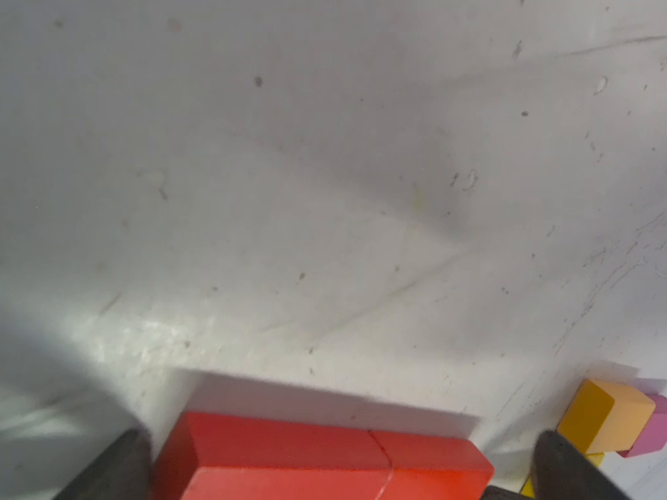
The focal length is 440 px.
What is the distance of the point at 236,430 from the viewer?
0.354ft

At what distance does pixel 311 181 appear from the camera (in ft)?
0.305

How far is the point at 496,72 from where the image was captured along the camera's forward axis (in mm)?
105

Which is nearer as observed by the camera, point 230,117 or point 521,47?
point 230,117

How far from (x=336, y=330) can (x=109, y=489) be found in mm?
56

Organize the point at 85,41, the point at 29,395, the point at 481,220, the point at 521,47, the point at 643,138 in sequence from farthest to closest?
1. the point at 643,138
2. the point at 481,220
3. the point at 521,47
4. the point at 29,395
5. the point at 85,41

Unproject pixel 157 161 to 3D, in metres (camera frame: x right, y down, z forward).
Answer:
(-0.031, -0.015, 0.077)

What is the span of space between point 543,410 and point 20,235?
20.8 cm

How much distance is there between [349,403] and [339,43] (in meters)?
0.093

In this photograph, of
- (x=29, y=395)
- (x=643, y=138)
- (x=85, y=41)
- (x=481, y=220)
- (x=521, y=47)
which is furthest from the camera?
(x=643, y=138)

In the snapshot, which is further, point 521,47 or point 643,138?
point 643,138

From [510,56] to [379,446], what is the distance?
10.9 cm

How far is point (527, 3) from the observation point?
10.0cm

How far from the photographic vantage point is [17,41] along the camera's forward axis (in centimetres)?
6.1

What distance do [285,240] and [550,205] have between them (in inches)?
3.64

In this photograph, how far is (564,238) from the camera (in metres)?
0.151

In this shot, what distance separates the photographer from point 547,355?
0.183m

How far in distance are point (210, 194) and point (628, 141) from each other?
14.3 centimetres

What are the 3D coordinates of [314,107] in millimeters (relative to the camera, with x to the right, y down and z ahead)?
(-4, -27, 86)

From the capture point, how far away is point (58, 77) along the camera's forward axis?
65 millimetres

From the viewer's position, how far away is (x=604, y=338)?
20.5cm

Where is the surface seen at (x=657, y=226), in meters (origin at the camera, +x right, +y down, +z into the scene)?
(0.141, -0.010, 0.185)

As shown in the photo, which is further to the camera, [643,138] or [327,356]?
[643,138]
